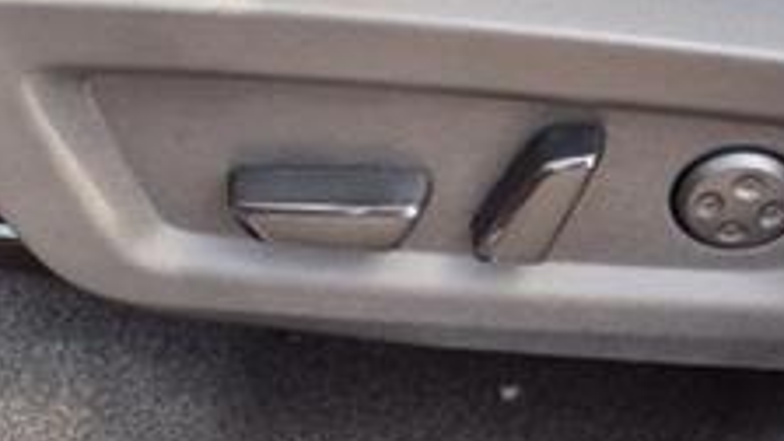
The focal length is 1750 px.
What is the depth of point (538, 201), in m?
0.583
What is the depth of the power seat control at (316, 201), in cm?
59.6
